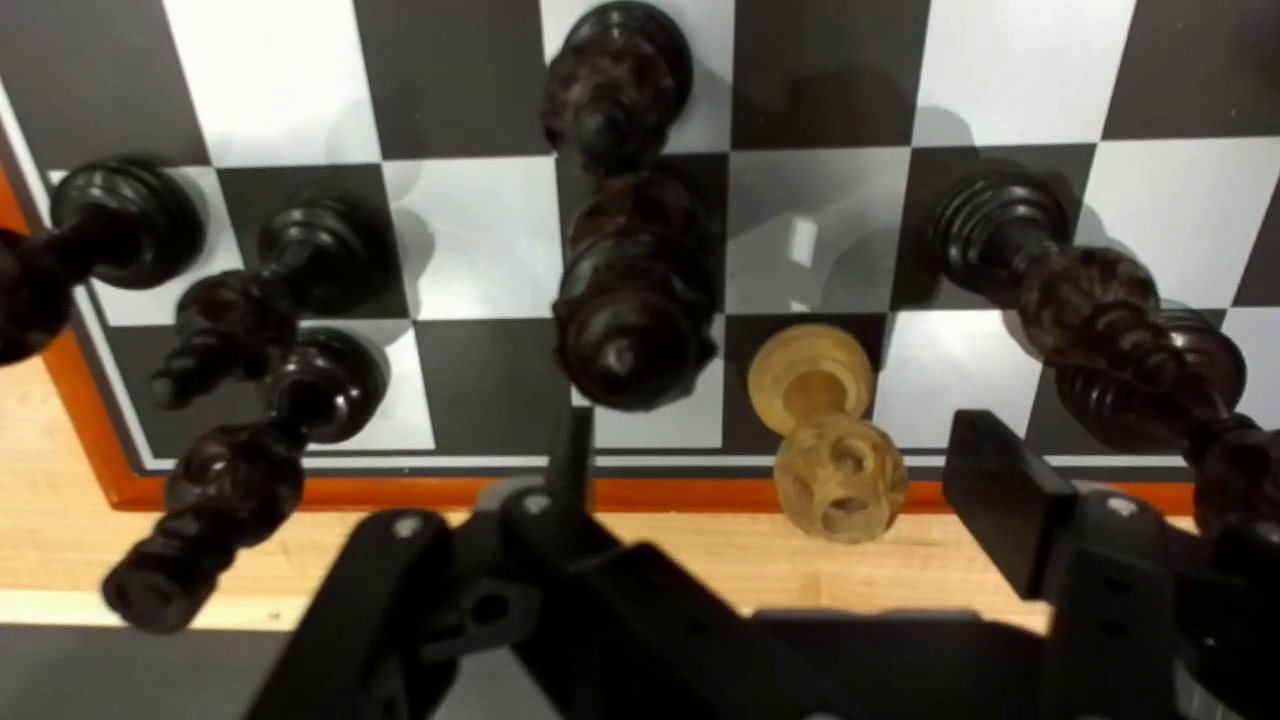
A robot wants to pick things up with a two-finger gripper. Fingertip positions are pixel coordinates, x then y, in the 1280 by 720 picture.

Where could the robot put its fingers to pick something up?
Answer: [[954, 337], [1171, 212]]

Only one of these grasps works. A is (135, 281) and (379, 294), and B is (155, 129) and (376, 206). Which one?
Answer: A

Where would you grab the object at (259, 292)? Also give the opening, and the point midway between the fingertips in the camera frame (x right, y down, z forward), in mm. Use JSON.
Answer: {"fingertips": [[154, 297], [368, 319]], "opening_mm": 43, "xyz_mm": [-76, -10, 146]}

